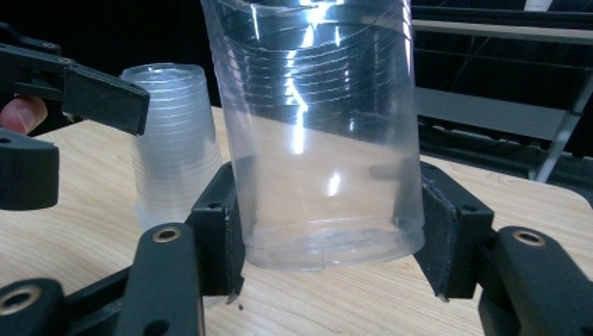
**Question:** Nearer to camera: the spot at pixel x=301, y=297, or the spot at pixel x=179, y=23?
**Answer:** The spot at pixel x=301, y=297.

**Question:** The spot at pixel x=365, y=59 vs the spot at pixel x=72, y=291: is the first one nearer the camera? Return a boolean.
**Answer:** True

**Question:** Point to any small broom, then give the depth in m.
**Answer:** Not visible.

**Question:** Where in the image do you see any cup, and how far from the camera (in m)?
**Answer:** x=318, y=132, 0.07m

